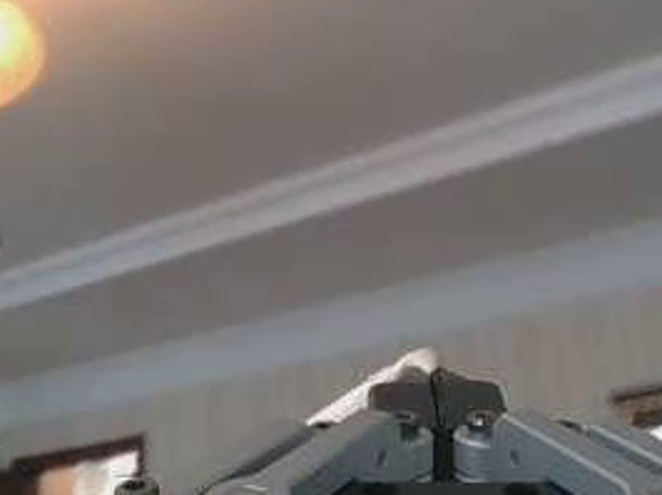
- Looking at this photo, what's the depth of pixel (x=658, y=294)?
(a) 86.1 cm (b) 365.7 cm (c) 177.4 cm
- b
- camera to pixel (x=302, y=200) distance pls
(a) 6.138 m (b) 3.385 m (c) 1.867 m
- b
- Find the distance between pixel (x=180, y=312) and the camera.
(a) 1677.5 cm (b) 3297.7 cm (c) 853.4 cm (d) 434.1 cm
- d
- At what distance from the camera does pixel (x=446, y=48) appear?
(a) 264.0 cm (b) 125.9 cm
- a
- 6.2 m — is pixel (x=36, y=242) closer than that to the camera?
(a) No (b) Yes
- b
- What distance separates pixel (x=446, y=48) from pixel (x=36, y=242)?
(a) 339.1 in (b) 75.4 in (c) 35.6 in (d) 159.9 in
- b
